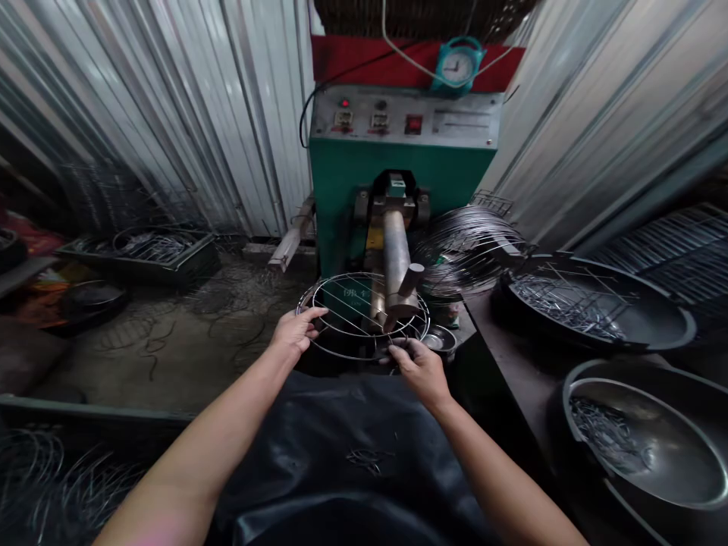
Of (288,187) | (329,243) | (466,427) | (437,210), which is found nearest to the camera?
(466,427)

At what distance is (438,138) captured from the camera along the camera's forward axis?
1.518ft

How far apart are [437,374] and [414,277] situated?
19.1cm

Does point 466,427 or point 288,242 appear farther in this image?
point 288,242

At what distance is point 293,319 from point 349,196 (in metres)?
0.37

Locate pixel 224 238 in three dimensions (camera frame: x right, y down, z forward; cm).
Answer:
(-75.7, -24.5, 127.5)

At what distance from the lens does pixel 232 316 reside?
47.44 inches

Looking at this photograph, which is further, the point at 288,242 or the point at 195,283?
the point at 195,283

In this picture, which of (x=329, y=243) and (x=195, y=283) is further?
(x=195, y=283)

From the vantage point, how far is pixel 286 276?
1313 mm

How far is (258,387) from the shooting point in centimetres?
29.4

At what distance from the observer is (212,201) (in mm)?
1265

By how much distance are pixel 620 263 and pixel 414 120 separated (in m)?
1.28

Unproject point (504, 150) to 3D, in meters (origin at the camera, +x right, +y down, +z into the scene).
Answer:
(0.580, -0.675, 1.049)

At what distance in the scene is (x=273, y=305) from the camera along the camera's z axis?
121.7cm

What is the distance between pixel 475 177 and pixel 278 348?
0.57m

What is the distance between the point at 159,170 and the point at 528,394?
176.1 cm

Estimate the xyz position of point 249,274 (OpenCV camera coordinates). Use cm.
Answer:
(-70.1, 1.6, 142.6)

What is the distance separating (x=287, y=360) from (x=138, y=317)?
1.38 m

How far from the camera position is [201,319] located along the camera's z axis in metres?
1.21

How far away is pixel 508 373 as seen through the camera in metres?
0.58

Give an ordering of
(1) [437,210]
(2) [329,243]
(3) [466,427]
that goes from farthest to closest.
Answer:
(2) [329,243]
(1) [437,210]
(3) [466,427]

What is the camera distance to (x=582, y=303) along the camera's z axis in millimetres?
754
